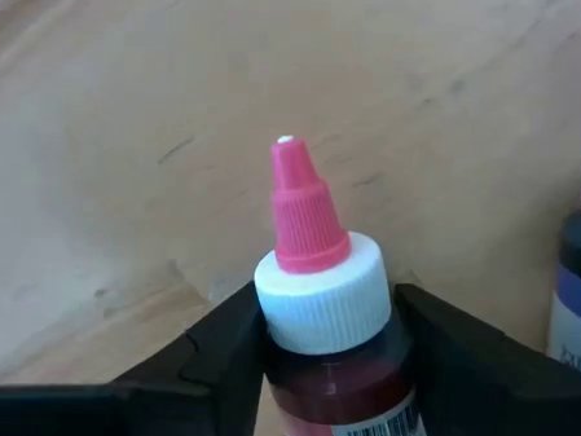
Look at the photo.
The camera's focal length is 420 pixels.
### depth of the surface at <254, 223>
10.0 cm.

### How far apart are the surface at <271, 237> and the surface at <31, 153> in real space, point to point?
5.6 cm.

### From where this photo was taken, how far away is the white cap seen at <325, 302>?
7.5 cm.

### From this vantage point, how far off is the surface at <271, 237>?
10.1 cm.

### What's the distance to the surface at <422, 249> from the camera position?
10.4 cm.

